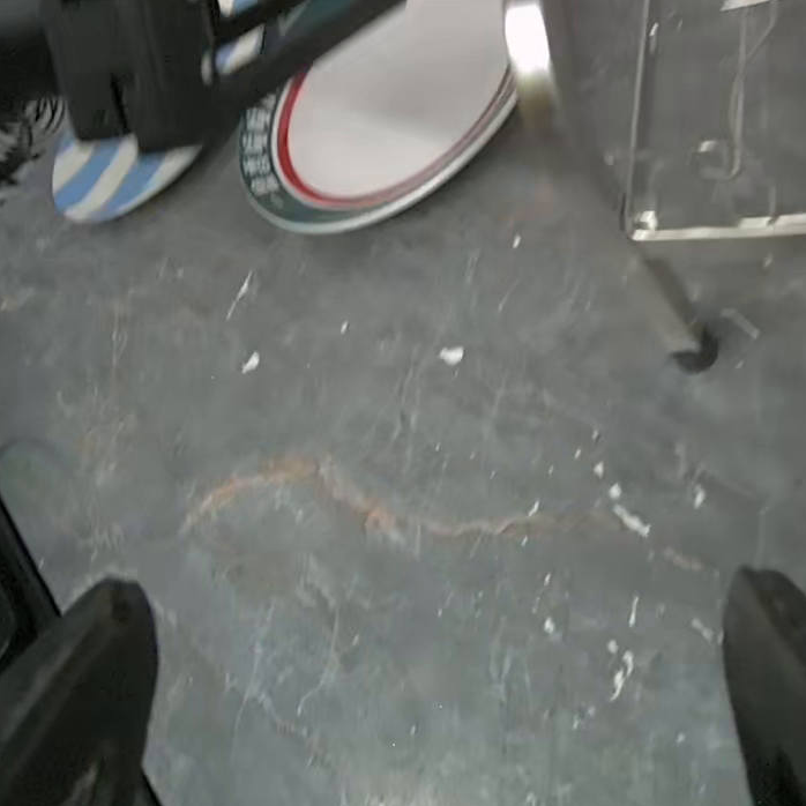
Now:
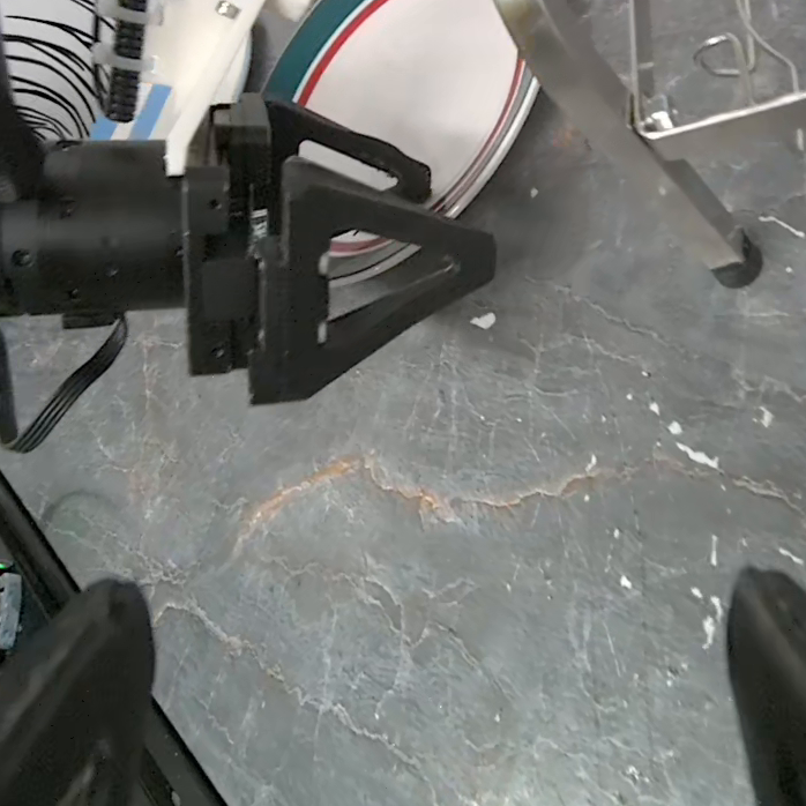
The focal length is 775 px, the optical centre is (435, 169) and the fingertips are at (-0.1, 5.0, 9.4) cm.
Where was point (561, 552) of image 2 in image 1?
[494, 587]
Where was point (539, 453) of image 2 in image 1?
[487, 490]
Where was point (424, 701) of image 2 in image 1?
[346, 703]
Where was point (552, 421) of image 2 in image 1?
[503, 462]
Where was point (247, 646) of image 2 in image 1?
[182, 623]
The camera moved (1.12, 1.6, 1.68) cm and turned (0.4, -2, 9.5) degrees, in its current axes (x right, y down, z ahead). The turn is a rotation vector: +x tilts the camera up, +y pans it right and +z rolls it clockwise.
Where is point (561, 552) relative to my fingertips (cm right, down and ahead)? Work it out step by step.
Match in image 1: (494, 587)
Lens distortion: small, but non-square pixels can throw off triangulation
Depth ≈ 24.8 cm
Right of the camera ≈ 4.1 cm
Down from the camera ≈ 11.5 cm
Offset = (right, down, depth) - fingertips = (4.1, 11.5, 24.8) - (-0.1, 5.0, 9.4) = (4.2, 6.5, 15.4) cm
Would closing now pinch that exact spot? no
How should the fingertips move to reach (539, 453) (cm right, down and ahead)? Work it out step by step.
Match in image 1: (487, 490)
Lens distortion: small, but non-square pixels can throw off triangulation
Depth ≈ 26.8 cm
Right of the camera ≈ 3.6 cm
Down from the camera ≈ 9.2 cm
Offset = (right, down, depth) - fingertips = (3.6, 9.2, 26.8) - (-0.1, 5.0, 9.4) = (3.7, 4.2, 17.4) cm
Would closing now pinch that exact spot? no
